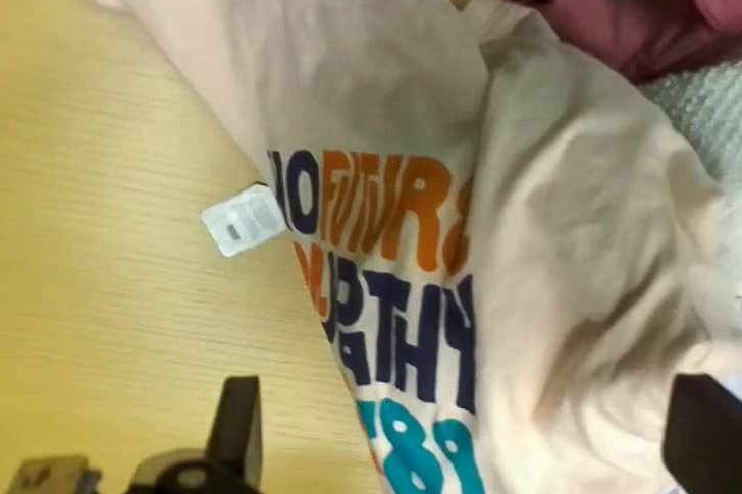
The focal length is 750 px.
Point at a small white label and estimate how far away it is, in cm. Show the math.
Location: (244, 219)
Opposite edges: (233, 197), (257, 246)
Size in the image = √((257 - 233)² + (246 - 197)²) = 55 px
Physical size ≈ 3.2 cm
Depth = focal length · physical size / size in the image = 750 · 3.2 / 55 = 43.6 cm
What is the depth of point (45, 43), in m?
0.393
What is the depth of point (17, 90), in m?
0.403
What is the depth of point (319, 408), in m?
0.504
